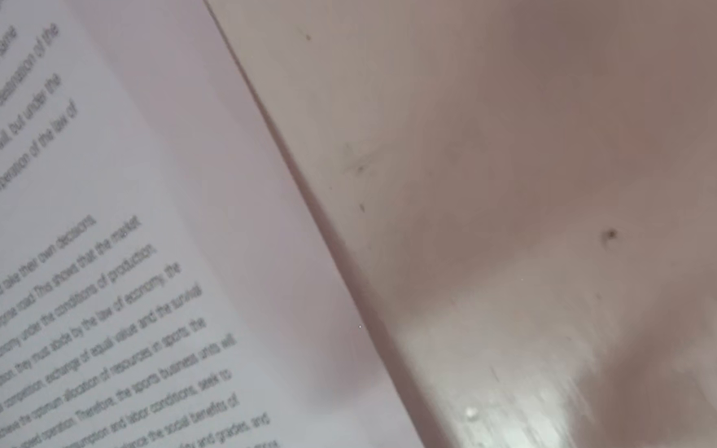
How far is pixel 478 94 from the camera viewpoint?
0.307 feet

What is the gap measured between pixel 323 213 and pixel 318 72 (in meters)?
0.025

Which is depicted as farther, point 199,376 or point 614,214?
point 199,376

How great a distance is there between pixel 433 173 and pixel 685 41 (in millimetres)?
44

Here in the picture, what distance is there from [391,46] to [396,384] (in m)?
0.063

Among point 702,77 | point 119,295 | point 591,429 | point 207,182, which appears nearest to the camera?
point 702,77

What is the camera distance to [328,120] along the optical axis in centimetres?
10.7

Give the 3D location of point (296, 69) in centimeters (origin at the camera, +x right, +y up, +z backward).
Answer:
(-1.1, 2.7, -10.7)

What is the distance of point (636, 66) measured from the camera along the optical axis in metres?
0.082

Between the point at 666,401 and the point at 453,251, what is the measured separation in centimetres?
4.6

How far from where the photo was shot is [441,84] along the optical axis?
0.315 ft

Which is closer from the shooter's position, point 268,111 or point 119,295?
point 268,111

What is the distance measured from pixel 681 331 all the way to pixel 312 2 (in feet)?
0.276

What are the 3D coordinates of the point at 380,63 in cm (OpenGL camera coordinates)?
(0.4, 2.6, -10.0)

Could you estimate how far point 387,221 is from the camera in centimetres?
10.7

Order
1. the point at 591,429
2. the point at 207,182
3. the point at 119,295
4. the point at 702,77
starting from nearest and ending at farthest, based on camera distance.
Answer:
the point at 702,77 → the point at 591,429 → the point at 207,182 → the point at 119,295

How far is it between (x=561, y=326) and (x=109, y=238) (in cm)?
10.6

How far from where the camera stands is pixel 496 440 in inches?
4.27

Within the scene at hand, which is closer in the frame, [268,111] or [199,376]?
[268,111]

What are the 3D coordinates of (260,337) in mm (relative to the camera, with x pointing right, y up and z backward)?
(-22, -25, -126)

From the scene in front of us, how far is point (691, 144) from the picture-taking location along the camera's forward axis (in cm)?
8.2

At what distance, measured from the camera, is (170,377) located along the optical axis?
0.143 m

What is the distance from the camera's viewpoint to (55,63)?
0.130 meters
